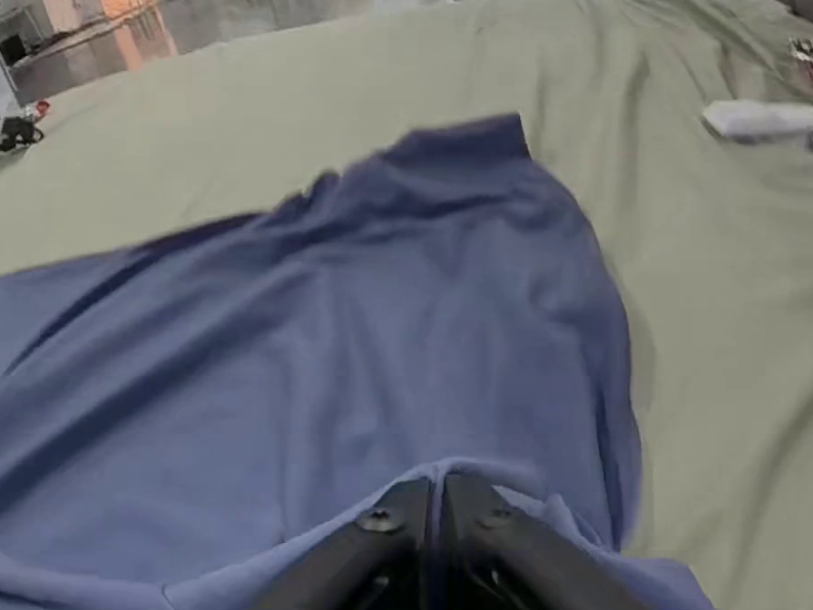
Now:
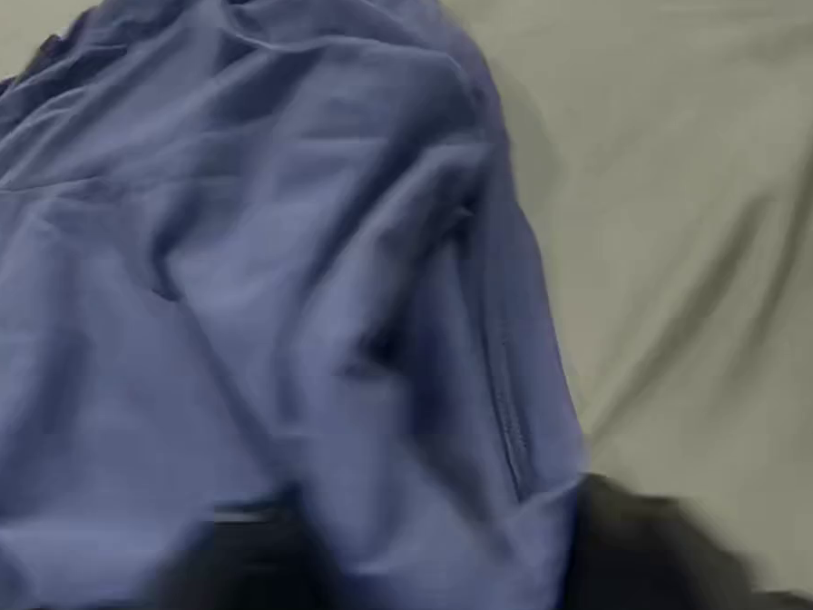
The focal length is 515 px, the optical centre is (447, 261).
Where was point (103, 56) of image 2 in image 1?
[342, 226]
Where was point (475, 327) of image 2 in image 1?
[606, 478]
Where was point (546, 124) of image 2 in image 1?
[658, 357]
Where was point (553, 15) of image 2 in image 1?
[674, 261]
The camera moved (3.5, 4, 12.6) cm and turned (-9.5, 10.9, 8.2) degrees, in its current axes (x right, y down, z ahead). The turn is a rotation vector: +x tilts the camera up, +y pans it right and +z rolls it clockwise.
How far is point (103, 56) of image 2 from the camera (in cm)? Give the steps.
Same point in image 1: (342, 226)
Lens distortion: too large to triangulate
Depth ≈ 23.0 cm
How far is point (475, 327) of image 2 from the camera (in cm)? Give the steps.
Same point in image 1: (606, 478)
Lens distortion: too large to triangulate
Depth ≈ 12.6 cm
